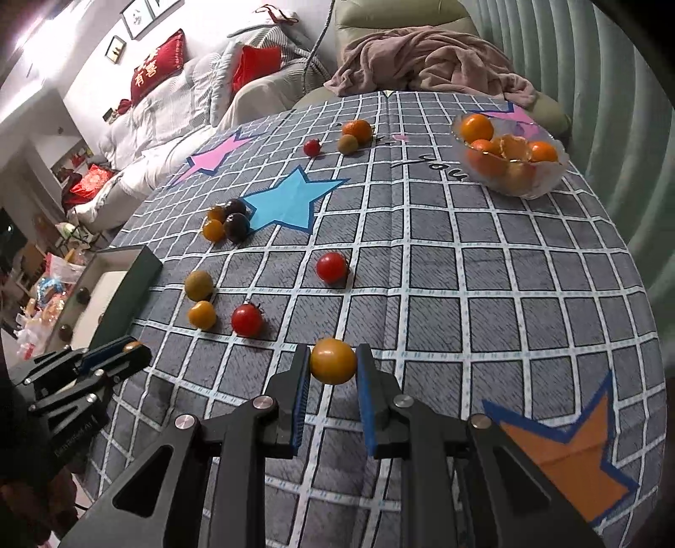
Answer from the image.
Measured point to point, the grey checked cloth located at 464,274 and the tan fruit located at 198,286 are 8.0 in apart.
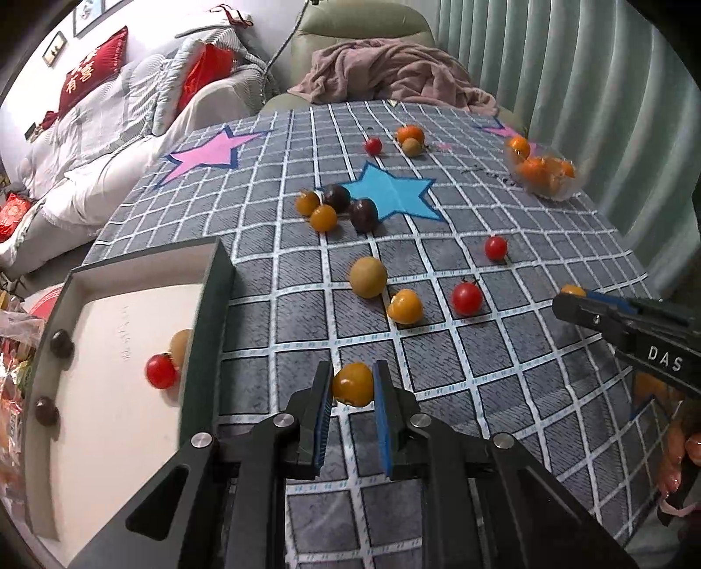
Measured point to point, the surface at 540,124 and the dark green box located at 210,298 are 43.1 in apart.
